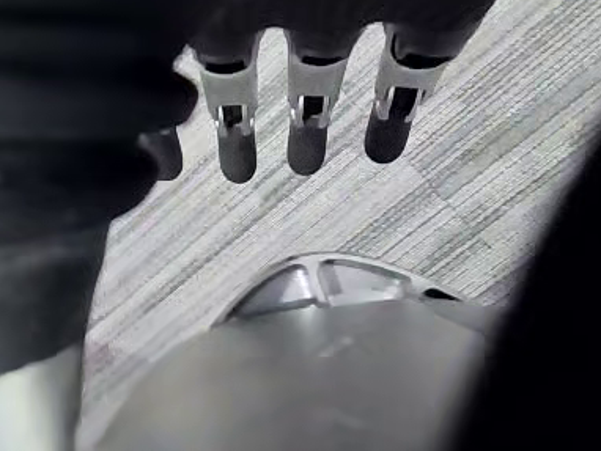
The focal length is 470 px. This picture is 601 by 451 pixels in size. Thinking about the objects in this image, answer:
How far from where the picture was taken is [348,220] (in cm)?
70.1

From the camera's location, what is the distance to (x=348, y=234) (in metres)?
0.697

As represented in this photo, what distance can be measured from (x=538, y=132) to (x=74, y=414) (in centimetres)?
70.9

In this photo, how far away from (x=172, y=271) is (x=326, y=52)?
653 millimetres

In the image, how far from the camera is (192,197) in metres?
0.745

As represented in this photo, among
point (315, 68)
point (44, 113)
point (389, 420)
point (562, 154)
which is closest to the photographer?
point (44, 113)

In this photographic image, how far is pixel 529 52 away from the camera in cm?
69.6

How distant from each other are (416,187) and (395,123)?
0.542m

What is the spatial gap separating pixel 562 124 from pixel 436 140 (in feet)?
0.481

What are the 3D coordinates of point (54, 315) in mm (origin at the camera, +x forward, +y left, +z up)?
(60, 34, -12)

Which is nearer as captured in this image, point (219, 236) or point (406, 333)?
point (406, 333)

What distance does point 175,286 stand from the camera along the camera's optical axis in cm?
72.6

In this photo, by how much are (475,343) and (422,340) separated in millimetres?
13

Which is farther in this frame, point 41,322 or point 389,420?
point 389,420

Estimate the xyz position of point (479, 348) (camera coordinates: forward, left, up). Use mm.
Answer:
(115, -40, -28)

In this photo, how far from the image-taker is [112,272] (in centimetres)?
74.9

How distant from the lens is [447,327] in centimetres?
12.2

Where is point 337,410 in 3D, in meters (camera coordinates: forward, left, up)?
(0.094, -0.007, -0.036)

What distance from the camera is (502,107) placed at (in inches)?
27.16

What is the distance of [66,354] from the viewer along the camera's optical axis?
6.5 centimetres

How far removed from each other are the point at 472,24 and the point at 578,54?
681mm

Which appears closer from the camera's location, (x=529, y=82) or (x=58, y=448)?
(x=58, y=448)

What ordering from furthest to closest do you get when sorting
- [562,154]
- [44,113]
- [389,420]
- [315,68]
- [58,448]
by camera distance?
[562,154], [315,68], [389,420], [58,448], [44,113]
